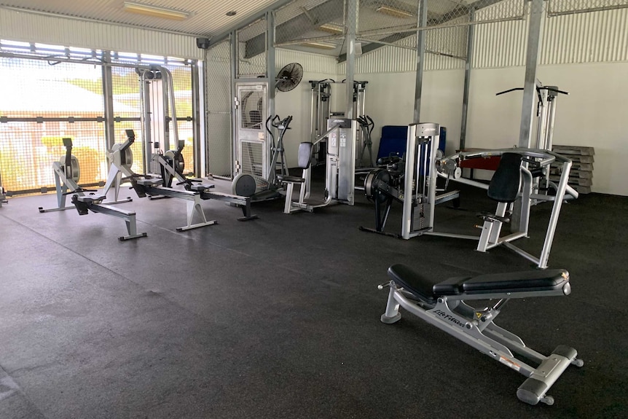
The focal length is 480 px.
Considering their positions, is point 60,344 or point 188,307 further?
point 188,307

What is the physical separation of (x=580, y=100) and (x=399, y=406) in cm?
809

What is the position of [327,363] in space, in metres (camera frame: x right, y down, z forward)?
(0.08, 0.87, 2.73)

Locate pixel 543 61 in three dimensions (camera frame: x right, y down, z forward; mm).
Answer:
(4228, -2721, 8906)

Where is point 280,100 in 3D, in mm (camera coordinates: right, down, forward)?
(-770, -2483, 11000)

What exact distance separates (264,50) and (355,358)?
8.02m

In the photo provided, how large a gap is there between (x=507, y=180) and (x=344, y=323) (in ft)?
7.93

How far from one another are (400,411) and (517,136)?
8.21 meters

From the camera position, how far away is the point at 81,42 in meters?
7.51

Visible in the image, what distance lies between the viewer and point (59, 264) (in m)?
4.38

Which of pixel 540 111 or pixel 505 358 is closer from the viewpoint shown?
pixel 505 358

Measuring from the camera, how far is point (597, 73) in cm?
831

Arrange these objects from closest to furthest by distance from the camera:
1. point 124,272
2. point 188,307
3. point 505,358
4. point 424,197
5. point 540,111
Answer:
point 505,358, point 188,307, point 124,272, point 424,197, point 540,111

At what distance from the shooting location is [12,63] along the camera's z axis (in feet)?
23.6

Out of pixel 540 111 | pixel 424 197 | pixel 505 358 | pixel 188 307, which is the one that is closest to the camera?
pixel 505 358

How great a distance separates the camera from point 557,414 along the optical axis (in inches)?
90.0

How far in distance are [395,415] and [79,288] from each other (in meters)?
2.73

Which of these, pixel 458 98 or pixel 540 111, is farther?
pixel 458 98

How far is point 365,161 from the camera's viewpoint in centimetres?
1167

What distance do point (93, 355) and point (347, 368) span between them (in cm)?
145

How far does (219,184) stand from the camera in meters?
9.12

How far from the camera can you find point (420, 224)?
5.66 metres

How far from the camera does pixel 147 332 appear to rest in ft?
10.1
